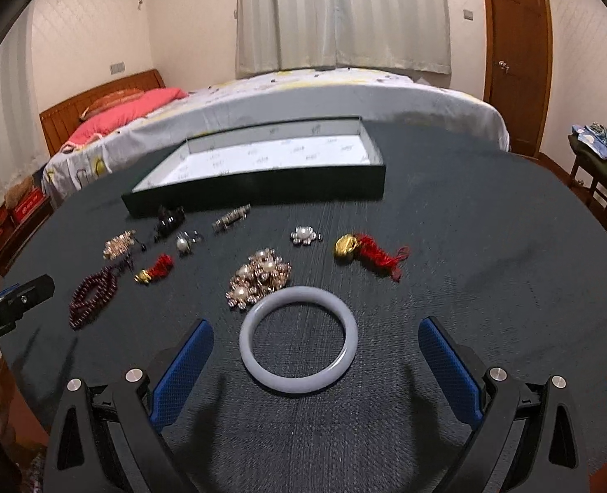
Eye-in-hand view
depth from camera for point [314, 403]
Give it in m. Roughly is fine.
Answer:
About 0.11 m from the camera.
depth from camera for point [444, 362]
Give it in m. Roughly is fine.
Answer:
About 0.08 m from the camera.
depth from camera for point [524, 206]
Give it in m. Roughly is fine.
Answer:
About 0.21 m from the camera.
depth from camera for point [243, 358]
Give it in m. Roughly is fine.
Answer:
About 0.13 m from the camera.
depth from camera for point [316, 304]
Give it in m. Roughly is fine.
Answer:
About 0.16 m from the camera.
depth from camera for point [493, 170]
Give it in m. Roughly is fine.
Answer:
About 0.28 m from the camera.
